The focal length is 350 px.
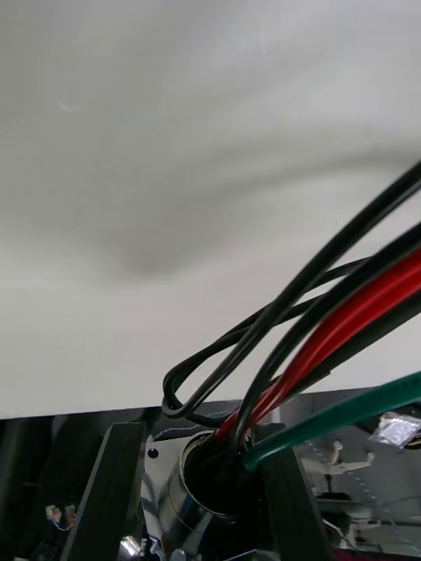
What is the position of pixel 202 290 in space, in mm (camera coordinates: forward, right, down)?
(153, -2, 5)

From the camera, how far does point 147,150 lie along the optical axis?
106 mm

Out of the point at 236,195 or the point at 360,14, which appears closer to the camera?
the point at 360,14

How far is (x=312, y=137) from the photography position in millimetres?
102

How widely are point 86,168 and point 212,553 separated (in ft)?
0.373

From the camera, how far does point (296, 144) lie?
4.07 inches

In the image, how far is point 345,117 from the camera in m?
0.097

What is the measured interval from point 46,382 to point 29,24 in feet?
0.680

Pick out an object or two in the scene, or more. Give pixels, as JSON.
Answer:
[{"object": "wire harness", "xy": [352, 320]}]

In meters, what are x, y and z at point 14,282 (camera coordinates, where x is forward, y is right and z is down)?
(0.157, -0.088, 0.002)

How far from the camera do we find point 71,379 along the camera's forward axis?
22.4 cm

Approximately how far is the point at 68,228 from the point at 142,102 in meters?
0.058

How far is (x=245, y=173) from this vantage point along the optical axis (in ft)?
0.364

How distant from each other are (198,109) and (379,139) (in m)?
0.054

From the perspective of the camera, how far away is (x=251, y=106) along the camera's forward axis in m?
0.096

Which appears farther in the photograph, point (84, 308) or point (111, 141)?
point (84, 308)

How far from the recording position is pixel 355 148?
0.340 feet

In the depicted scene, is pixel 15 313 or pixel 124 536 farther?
pixel 15 313
